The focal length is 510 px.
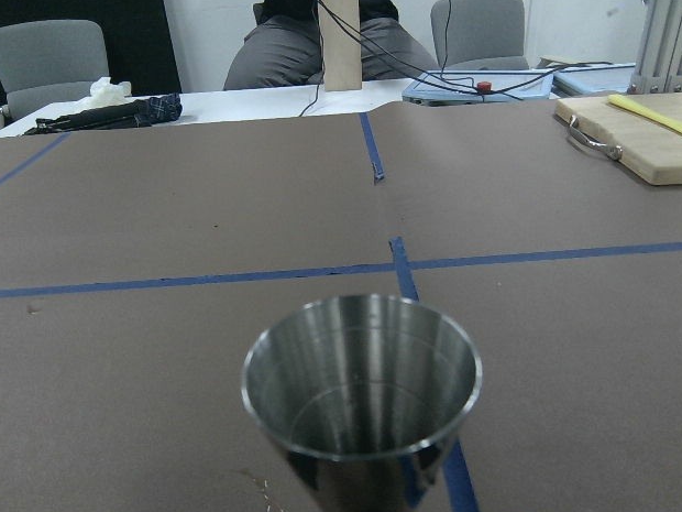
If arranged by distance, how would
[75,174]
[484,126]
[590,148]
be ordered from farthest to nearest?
[484,126]
[75,174]
[590,148]

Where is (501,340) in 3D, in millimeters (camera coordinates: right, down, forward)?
(89, 47, 283)

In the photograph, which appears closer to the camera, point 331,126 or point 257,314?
point 257,314

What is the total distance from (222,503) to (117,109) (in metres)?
0.98

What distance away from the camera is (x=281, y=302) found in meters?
0.33

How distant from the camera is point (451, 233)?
15.47 inches

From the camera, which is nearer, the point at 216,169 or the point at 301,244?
the point at 301,244

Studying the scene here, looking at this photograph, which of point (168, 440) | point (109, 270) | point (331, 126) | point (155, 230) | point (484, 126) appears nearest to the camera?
point (168, 440)

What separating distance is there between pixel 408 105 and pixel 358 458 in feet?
2.19

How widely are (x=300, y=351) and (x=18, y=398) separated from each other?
8.82 inches

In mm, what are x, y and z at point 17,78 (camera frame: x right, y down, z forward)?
(-1351, -739, 2137)

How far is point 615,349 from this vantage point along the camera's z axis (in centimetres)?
27.1

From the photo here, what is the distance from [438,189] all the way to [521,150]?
13.6 cm

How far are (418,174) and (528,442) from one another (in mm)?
319

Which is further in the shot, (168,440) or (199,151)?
(199,151)

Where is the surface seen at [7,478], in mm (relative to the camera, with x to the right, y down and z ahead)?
(-149, 99, 226)

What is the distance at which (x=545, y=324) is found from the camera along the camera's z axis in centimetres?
29.3

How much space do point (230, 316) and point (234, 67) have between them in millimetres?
1254

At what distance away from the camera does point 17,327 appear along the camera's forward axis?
12.73 inches

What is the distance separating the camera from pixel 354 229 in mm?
409

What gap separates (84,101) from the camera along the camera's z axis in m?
1.19

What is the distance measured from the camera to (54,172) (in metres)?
0.57

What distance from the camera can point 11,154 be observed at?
0.64 meters
